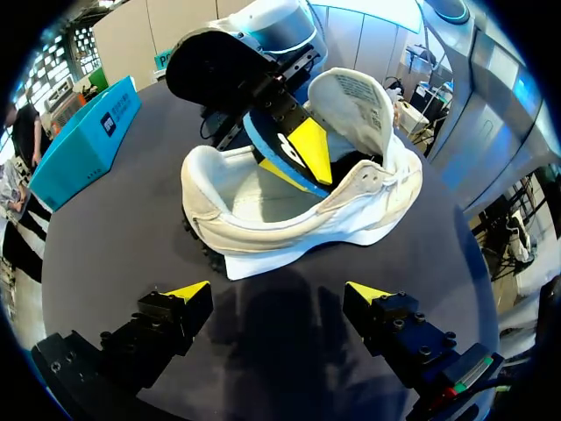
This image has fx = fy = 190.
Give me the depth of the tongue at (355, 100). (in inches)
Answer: 4.2 inches
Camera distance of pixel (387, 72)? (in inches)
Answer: 62.4 inches
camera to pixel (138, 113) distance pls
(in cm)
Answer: 39.5 centimetres
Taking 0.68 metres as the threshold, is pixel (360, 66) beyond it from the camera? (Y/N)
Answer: Y
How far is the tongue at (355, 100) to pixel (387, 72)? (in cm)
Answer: 270.8 centimetres
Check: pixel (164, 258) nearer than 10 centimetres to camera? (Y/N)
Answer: N
